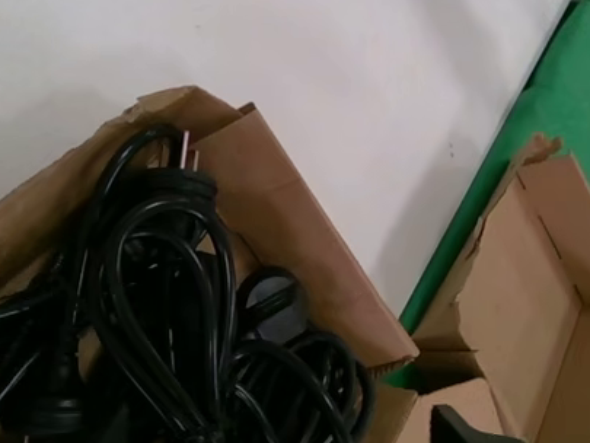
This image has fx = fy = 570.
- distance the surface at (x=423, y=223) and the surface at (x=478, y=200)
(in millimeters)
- 80 mm
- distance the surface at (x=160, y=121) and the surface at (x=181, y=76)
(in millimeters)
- 62 mm
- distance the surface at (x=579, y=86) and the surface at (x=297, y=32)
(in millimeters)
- 455 mm
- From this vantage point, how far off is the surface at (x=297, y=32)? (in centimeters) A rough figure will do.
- 40 cm
